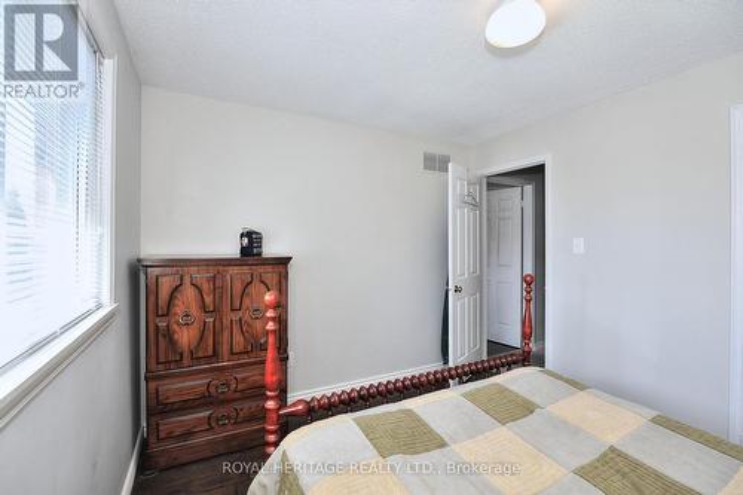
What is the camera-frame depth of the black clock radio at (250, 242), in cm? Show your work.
Opposite edges: (250, 228), (250, 256)
True span across the line of sight ≈ 20.0 cm
Span in pixels = 256 − 228 = 28 px
Focal length ≈ 340 px
Distance = focal length × true span / span in pixels = 340 × 20.0 / 28 = 242.9 cm
